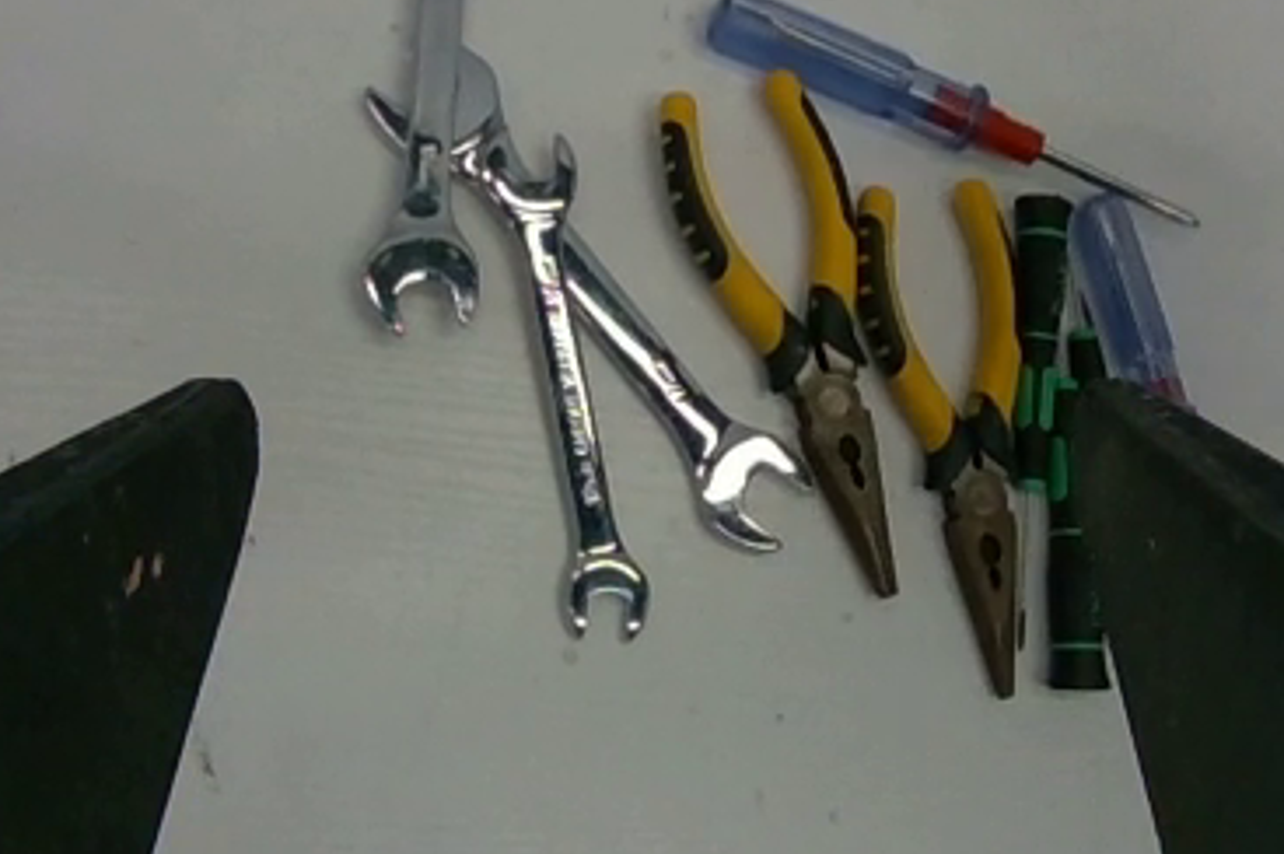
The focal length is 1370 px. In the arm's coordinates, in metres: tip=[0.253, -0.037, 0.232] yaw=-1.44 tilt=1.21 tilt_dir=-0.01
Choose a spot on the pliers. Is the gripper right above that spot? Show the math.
Pliers: at (816, 351)
Going straight down, the gripper lands at: (386, 572)
Gap right in the picture ~ 0.123 m
Gap up in the picture ~ 0.067 m
Picture right, in the arm's axes = (cos(yaw), sin(yaw)) = (cos(-1.44), sin(-1.44)) = (0.130, -0.991)
Picture up, in the arm's axes = (-sin(yaw), cos(yaw)) = (0.991, 0.130)
Move = gap right * picture right + gap up * picture up = 0.123 * (0.130, -0.991) + 0.067 * (0.991, 0.130) = (0.082, -0.113) m
Goal = tip + move = (0.253, -0.037) + (0.082, -0.113) = (0.335, -0.150) m
Distance to move = sqrt(0.082**2 + (-0.113)**2) = 0.140 m
Lined up (within 0.02 m)? 0.140 >= 0.02, so no
